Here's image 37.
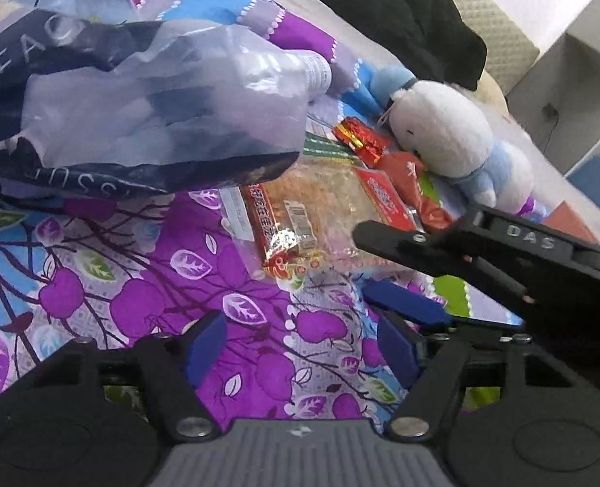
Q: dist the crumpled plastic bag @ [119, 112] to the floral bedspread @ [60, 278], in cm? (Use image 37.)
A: 6.5 cm
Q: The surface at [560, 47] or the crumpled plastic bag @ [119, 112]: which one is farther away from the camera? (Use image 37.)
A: the surface at [560, 47]
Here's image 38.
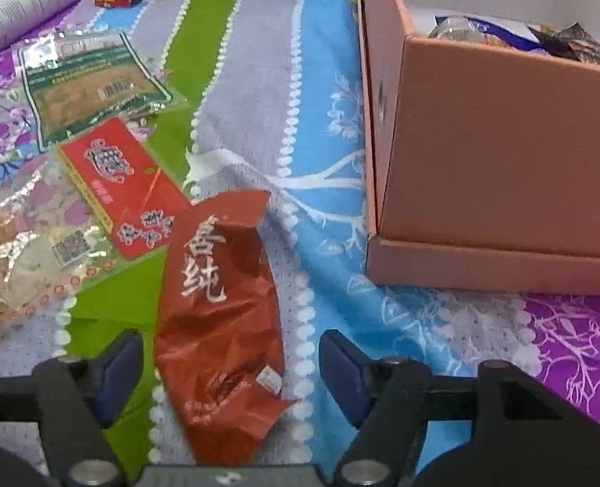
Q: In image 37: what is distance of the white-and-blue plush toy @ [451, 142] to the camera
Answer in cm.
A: 37.3 cm
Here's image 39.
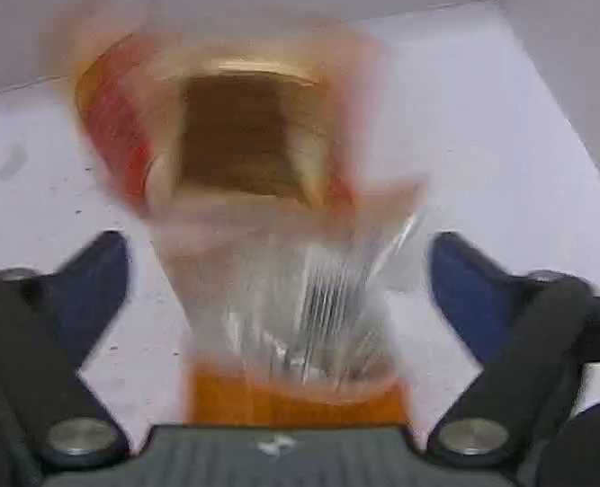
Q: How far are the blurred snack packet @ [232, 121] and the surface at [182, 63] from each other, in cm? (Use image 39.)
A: 1.7 cm
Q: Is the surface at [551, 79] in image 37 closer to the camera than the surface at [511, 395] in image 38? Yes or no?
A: no
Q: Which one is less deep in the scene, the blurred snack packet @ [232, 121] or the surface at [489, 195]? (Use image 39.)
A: the blurred snack packet @ [232, 121]
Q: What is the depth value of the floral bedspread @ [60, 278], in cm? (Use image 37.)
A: 11.5 cm
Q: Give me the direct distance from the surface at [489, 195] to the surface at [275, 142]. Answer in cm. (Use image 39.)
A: 16.5 cm
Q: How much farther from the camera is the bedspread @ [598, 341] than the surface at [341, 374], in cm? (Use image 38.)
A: 6.4 cm
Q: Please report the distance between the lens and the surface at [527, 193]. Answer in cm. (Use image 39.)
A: 27.7 cm
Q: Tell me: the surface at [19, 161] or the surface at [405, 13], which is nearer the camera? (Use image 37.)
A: the surface at [19, 161]
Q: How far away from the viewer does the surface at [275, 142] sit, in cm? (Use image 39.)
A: 13.9 cm
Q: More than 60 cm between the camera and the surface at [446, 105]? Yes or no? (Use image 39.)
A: no
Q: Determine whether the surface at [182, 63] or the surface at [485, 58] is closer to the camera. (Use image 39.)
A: the surface at [182, 63]
